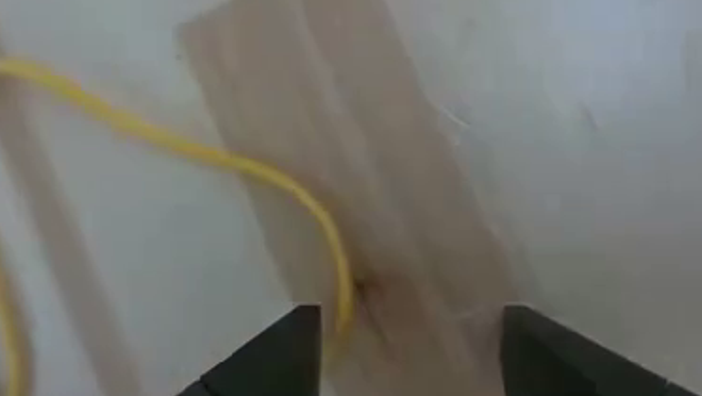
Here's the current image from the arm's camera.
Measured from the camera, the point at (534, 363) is 9 cm away.
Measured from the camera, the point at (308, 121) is 12 cm away.
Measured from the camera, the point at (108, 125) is 12 cm away.
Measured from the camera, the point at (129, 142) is 12 cm away.
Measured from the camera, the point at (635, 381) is 7 cm away.
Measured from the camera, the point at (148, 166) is 12 cm away.
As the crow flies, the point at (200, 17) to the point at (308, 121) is 3 cm.
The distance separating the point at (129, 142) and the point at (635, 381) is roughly 10 cm.
